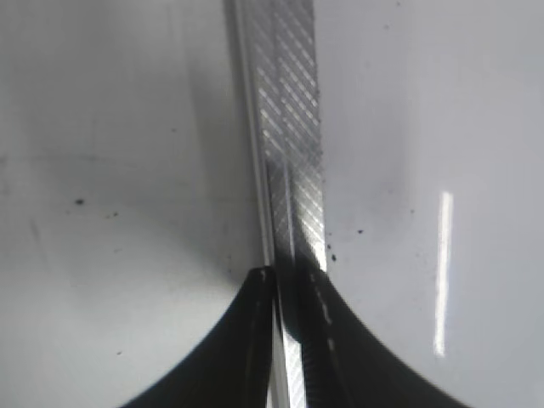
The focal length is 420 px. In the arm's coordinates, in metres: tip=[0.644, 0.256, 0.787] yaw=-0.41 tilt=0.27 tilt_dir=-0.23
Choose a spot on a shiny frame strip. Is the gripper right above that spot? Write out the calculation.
Shiny frame strip: at (289, 127)
Going straight down, the gripper lands at: (281, 313)
Error right in the picture ≈ 0.000 m
Error up in the picture ≈ 0.053 m
Picture right, in the arm's axes = (cos(yaw), sin(yaw)) = (cos(-0.41), sin(-0.41)) = (0.917, -0.399)
Picture up, in the arm's axes = (-sin(yaw), cos(yaw)) = (0.399, 0.917)
Move = error right · picture right + error up · picture up = 0.000 · (0.917, -0.399) + 0.053 · (0.399, 0.917) = (0.021, 0.049) m
Goal = tip + move = (0.644, 0.256) + (0.021, 0.049) = (0.665, 0.305) m
Length of the move = √(0.021² + 0.049²) = 0.053 m
Lined up (within 0.02 m)? 0.053 ≥ 0.02, so no
